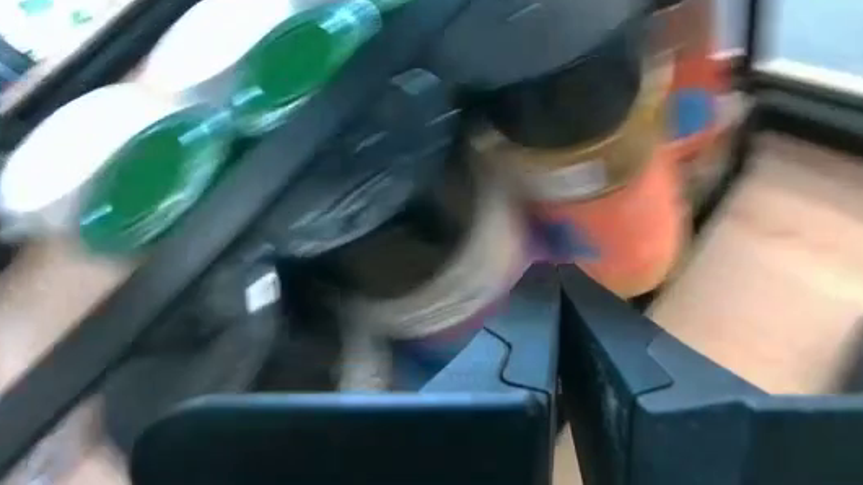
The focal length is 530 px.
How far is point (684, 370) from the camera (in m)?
0.064
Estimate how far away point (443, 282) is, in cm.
13.5
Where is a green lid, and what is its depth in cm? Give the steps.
Pixel: (155, 178)
Endpoints: (87, 246), (219, 114)
Size in pixels = √((219 - 87)² + (246 - 114)²) = 187 px
Real size ≈ 4.5 cm
Distance = focal length · real size / size in pixels = 530 · 4.5 / 187 = 12.8 cm
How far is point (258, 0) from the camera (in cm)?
15.2
